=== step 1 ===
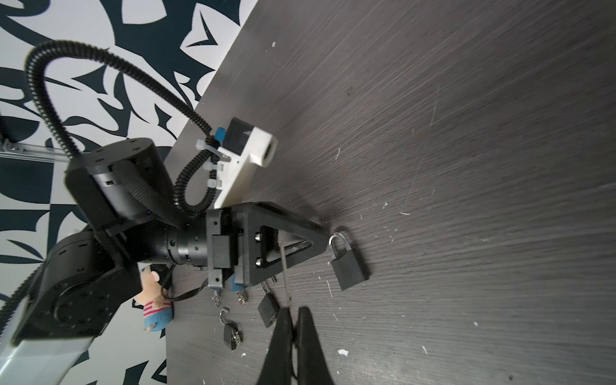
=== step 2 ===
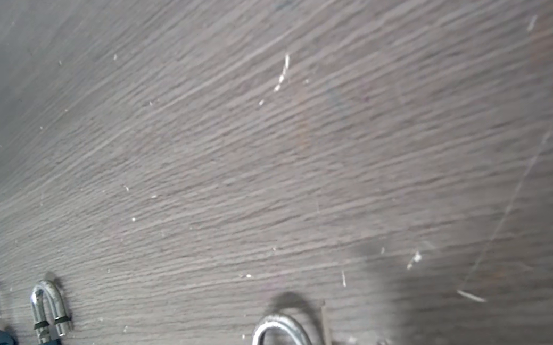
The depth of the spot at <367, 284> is 10.8 centimetres.
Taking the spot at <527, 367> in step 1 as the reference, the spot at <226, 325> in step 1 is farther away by 25.6 centimetres.
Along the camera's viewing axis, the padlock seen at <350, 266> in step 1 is 20.5 centimetres out.
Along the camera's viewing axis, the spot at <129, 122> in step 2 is 19.0 centimetres out.
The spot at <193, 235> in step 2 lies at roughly 16.3 centimetres from the camera.
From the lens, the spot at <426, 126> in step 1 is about 17.2 centimetres away.
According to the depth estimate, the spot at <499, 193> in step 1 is 14.0 centimetres from the camera.
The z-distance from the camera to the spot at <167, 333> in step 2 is 18.0 centimetres.
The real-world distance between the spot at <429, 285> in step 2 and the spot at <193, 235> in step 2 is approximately 10.4 centimetres.
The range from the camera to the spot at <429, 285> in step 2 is 9.5 centimetres.
